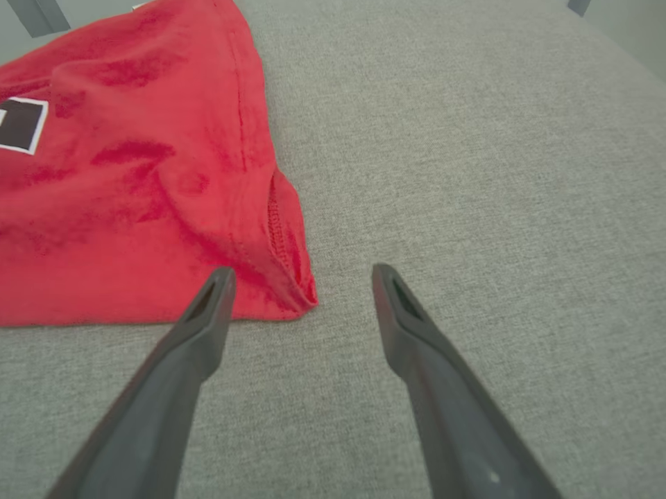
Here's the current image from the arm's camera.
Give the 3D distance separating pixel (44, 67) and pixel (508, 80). That's roughly 31.1 centimetres.
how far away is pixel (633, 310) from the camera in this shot Estimated at 15.1 centimetres.
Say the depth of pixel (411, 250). Around 15.9 centimetres.
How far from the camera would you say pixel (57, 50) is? Approximately 21.5 centimetres.
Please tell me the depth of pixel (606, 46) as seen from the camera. Looks like 25.9 centimetres.
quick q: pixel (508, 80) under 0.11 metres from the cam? No
